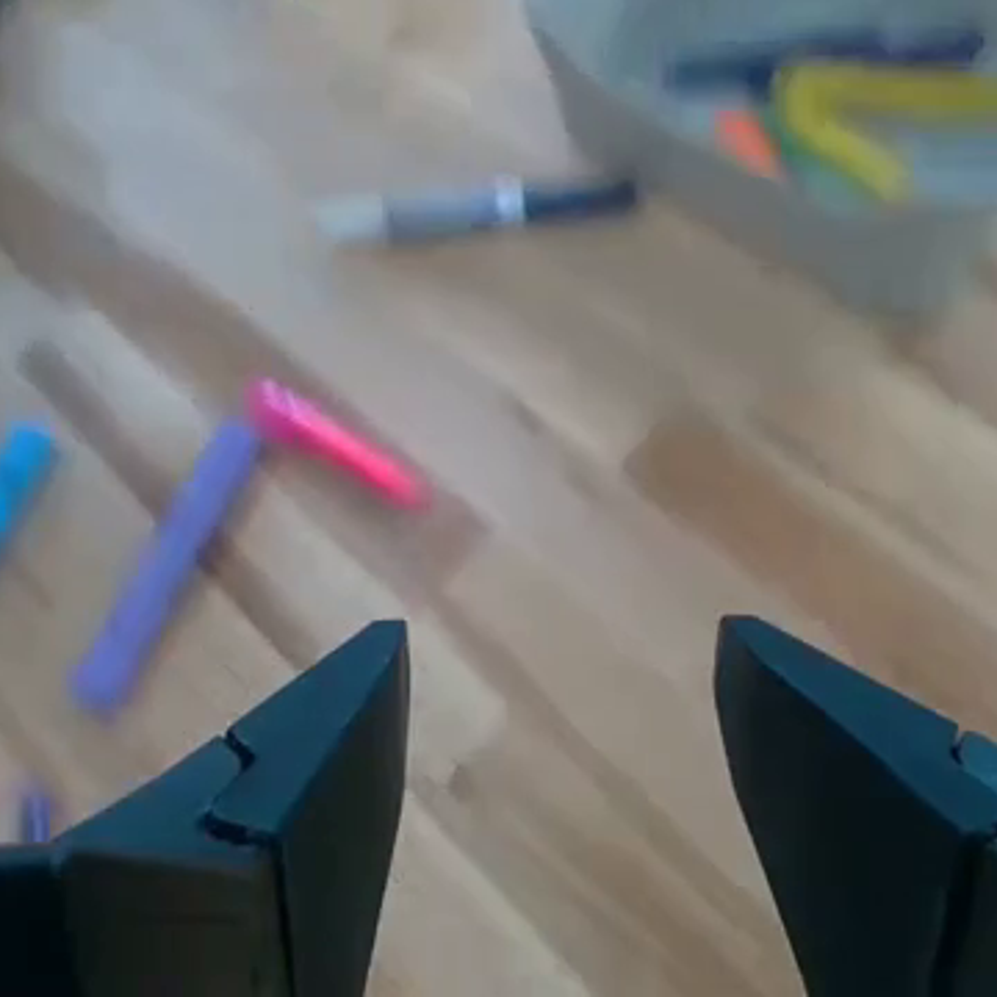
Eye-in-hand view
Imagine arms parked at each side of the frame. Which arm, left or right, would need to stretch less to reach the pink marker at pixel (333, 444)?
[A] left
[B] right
A
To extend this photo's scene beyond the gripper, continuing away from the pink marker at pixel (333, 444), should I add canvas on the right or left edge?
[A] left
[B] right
B
